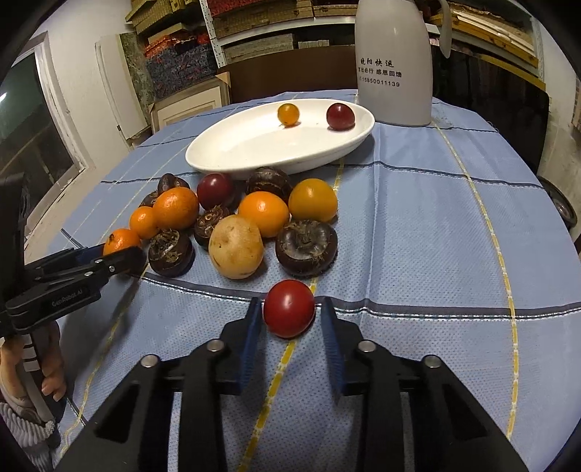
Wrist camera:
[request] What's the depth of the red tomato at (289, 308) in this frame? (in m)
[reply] about 0.113 meters
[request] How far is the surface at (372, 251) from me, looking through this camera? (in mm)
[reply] about 152 millimeters
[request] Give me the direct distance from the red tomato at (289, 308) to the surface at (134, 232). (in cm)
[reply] about 17.6 centimeters
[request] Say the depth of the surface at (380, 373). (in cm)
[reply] about 6.3 centimeters
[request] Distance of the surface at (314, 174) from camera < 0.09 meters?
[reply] no
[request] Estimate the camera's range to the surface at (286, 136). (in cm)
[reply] about 29.5 centimeters
